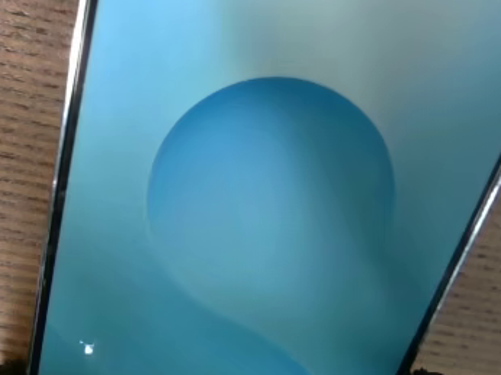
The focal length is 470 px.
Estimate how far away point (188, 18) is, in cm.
7.1
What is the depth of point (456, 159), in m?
0.080
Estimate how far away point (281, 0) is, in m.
0.070
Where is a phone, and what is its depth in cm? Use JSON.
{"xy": [303, 100], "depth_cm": 7.5}
